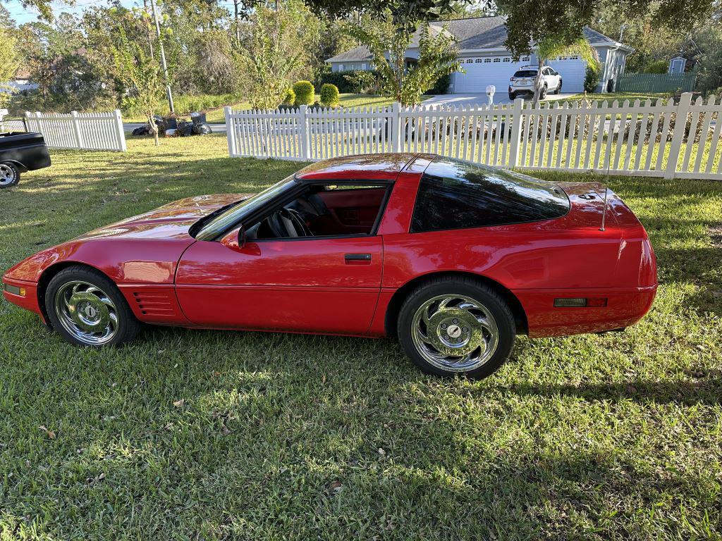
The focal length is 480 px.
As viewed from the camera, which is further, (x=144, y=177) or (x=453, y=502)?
(x=144, y=177)

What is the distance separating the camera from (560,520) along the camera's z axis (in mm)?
2154

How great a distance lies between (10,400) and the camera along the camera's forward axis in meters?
3.07

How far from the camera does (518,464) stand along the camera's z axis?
247 cm

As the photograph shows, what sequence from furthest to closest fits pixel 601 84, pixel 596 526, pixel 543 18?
1. pixel 601 84
2. pixel 543 18
3. pixel 596 526

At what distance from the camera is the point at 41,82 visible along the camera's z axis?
32.5 metres

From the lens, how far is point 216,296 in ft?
10.7

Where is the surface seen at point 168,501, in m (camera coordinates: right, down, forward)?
(-0.94, 1.13, 2.33)

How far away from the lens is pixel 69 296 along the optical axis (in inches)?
142

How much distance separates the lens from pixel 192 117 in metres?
20.2

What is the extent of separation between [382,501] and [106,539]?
126 cm

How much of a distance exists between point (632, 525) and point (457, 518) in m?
0.76

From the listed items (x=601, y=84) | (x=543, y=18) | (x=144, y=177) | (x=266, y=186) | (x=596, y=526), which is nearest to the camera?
(x=596, y=526)

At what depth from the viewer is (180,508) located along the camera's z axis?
230 centimetres

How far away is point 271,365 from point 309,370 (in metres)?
0.29

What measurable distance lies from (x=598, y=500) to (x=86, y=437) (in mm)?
2763

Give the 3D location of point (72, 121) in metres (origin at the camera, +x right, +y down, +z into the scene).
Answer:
(-9.46, -4.90, 15.65)

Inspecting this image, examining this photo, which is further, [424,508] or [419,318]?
[419,318]

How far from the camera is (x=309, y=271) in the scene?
3078mm

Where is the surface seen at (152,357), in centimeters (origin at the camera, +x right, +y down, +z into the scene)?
(-153, 64, 351)

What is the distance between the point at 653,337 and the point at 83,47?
41.9m

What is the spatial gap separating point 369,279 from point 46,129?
718 inches

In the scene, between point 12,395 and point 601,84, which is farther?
point 601,84
